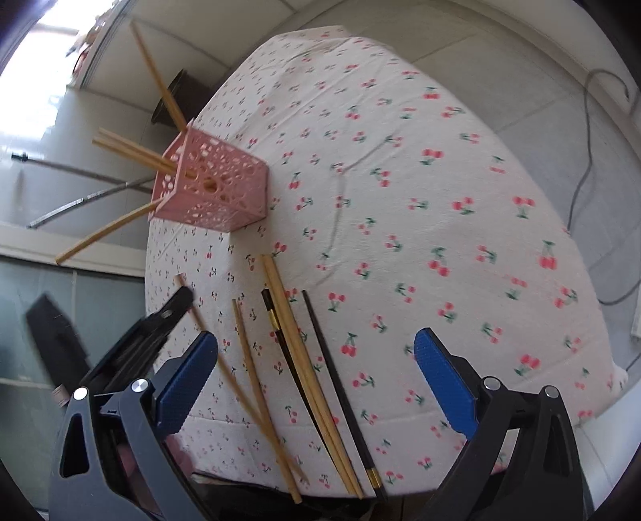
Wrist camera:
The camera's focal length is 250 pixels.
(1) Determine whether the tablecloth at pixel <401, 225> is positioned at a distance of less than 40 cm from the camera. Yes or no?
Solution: Yes
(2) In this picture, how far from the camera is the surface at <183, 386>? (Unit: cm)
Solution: Somewhere near 7.3 cm.
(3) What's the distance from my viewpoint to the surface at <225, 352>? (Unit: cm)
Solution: Somewhere near 25.7 cm.
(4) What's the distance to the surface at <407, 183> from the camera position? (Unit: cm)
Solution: That's 16.2 cm.
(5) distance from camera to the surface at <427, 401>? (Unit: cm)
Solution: 13.4 cm from the camera.
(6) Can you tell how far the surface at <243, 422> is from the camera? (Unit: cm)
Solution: The depth is 23.0 cm.
